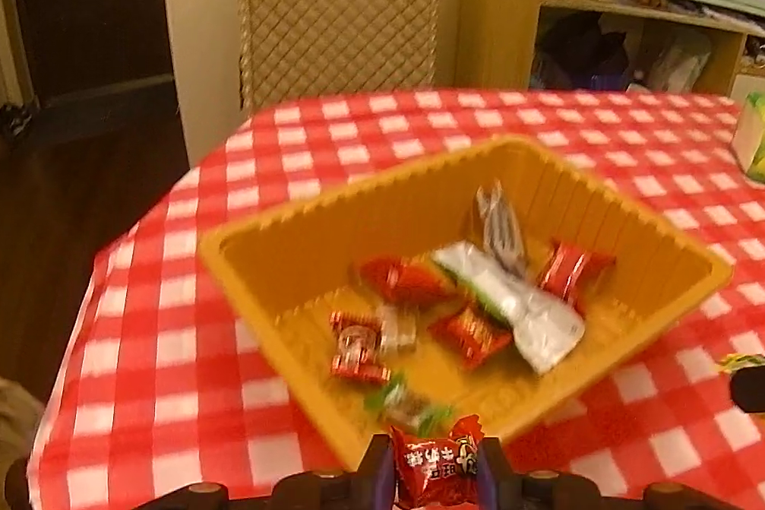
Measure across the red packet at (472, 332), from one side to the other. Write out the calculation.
Actual size ~ 2.8 cm
Opposite edges: (456, 350), (486, 317)
Size in the image = sqrt((486 - 456)**2 + (350 - 317)**2) = 45 px
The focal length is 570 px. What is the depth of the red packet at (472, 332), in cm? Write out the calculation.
Distance from the camera = focal length * actual size / size in the image = 570 * 2.8 / 45 = 35.5 cm
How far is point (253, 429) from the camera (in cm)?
30.3
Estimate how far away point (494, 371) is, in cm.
34.8
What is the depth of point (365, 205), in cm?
38.2
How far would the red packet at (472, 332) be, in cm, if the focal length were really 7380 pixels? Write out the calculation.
Distance from the camera = focal length * actual size / size in the image = 7380 * 2.8 / 45 = 459.2 cm
